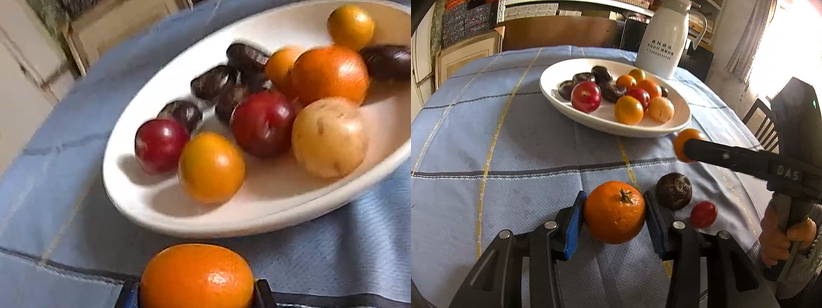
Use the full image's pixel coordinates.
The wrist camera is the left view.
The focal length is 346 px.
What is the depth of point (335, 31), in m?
0.225
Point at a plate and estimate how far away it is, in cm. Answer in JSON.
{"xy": [134, 202], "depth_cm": 21.4}
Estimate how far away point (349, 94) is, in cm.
17.6
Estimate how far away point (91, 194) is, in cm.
32.0
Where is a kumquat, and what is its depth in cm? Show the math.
Location: (196, 290)
Edge pixels: (139, 291), (253, 291)
Apparent span = 253 - 139 = 114 px
Real span ≈ 3.8 cm
Depth = focal length * real span / apparent span = 346 * 3.8 / 114 = 11.5 cm
